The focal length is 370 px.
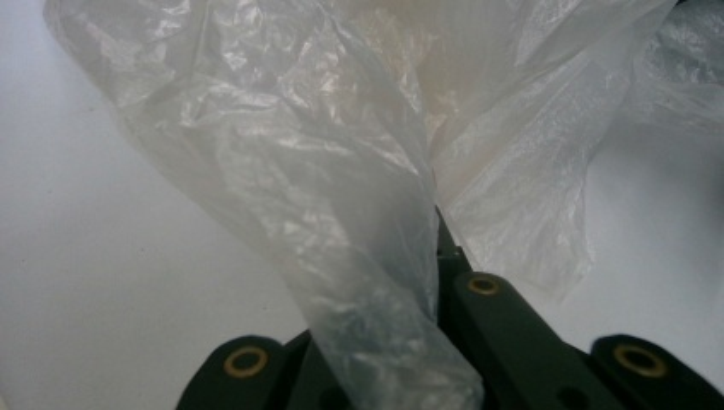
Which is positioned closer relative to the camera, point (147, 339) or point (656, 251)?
point (147, 339)

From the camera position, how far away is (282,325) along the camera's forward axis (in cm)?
15.4

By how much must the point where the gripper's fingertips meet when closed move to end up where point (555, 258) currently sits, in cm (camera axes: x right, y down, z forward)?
(9.3, 2.2, 8.3)

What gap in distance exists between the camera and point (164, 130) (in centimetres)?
18.6

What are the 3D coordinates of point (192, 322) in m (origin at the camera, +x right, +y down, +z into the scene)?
(-0.068, 0.047, 0.148)

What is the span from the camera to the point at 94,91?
0.659 feet

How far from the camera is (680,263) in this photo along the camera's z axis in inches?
8.50

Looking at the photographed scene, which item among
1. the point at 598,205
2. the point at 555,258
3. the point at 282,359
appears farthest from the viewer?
the point at 598,205

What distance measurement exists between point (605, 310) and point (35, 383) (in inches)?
9.74

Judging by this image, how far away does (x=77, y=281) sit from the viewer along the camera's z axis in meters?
0.147

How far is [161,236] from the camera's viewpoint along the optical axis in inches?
6.46

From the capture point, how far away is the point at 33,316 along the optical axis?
137 millimetres

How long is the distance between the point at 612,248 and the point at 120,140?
0.901 ft

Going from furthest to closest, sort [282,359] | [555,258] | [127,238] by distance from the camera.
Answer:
[555,258]
[127,238]
[282,359]

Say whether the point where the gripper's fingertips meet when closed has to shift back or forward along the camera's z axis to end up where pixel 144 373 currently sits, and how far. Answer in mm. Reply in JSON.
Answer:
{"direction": "forward", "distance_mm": 22}

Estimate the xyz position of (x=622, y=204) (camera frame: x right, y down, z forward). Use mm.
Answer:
(162, 0, 227)

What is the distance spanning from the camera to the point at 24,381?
0.126m

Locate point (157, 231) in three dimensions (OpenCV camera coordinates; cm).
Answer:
(-9.1, 1.2, 16.5)

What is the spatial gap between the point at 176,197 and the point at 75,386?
83 mm

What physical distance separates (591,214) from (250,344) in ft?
0.728

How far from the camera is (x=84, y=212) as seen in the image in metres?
0.163

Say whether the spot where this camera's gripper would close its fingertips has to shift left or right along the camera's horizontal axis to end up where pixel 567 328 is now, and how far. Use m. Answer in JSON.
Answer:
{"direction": "right", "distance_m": 0.091}

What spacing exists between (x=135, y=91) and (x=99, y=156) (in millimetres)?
41

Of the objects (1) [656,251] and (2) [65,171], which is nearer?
(2) [65,171]

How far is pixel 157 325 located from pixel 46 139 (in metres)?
0.114

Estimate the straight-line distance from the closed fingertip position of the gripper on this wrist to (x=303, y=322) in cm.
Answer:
7.1

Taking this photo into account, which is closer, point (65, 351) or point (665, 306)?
point (65, 351)
